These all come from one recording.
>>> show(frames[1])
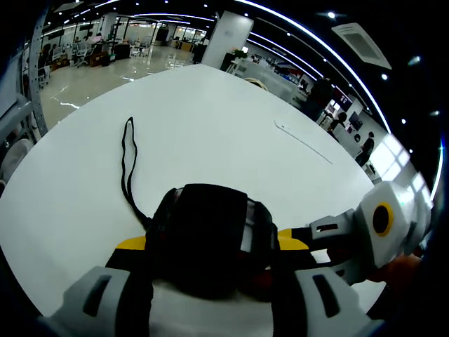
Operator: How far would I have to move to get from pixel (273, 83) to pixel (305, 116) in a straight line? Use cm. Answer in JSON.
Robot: {"estimate_cm": 39.7}
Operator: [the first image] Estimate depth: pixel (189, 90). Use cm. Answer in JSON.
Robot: {"estimate_cm": 37.7}
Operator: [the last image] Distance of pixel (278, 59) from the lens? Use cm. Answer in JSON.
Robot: {"estimate_cm": 431.2}
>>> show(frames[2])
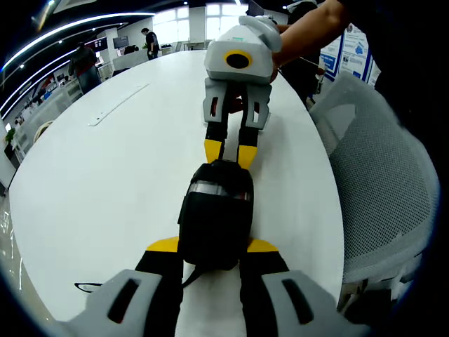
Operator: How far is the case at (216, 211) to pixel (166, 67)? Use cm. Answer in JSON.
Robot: {"estimate_cm": 93.9}
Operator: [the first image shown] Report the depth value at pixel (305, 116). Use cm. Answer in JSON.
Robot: {"estimate_cm": 87.5}
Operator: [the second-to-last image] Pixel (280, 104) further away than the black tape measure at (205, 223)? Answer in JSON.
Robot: {"estimate": true}
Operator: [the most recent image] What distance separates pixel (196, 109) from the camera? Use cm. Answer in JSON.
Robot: {"estimate_cm": 32.2}
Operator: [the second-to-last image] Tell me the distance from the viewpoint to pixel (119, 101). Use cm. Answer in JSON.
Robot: {"estimate_cm": 23.6}
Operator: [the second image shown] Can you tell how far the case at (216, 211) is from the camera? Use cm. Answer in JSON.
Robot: {"estimate_cm": 9.1}
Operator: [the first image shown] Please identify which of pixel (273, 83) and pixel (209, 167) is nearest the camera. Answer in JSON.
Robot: {"estimate": "pixel (209, 167)"}
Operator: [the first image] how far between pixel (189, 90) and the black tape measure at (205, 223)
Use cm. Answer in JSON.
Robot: {"estimate_cm": 41.0}
